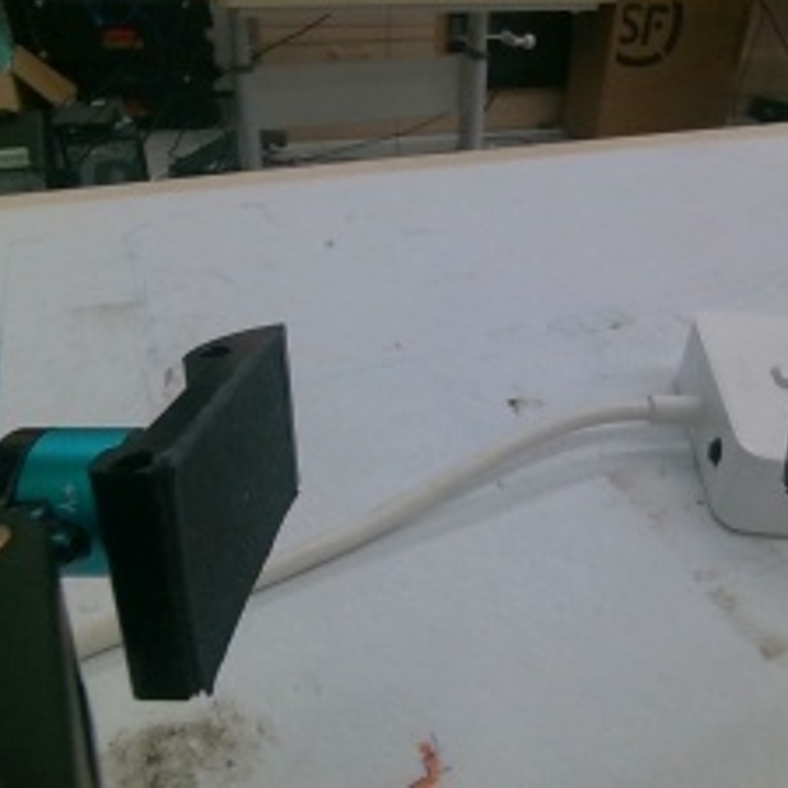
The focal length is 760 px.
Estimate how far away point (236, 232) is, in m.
0.389
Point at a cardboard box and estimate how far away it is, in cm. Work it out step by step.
Position in the image: (660, 43)
Opposite edges: (576, 42), (744, 42)
Span in pixels = 744 − 576 = 168 px
Real span ≈ 58.1 cm
Distance = focal length × real span ÷ span in pixels = 760 × 58.1 ÷ 168 = 262.8 cm
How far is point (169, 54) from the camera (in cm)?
244.1
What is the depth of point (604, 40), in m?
2.473
